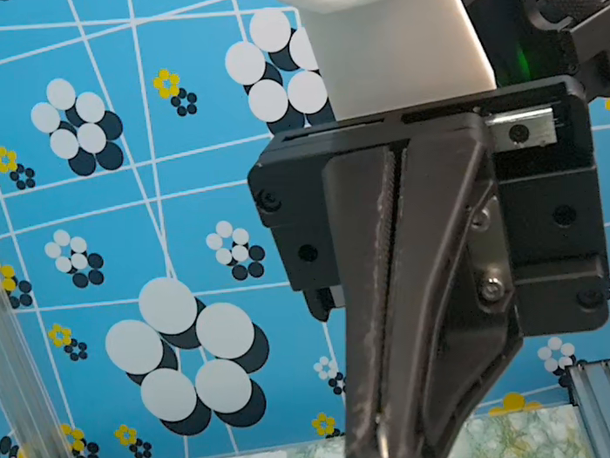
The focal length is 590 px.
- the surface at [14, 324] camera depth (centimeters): 87
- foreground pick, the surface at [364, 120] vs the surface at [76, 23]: surface at [364, 120]
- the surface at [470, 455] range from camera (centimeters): 68
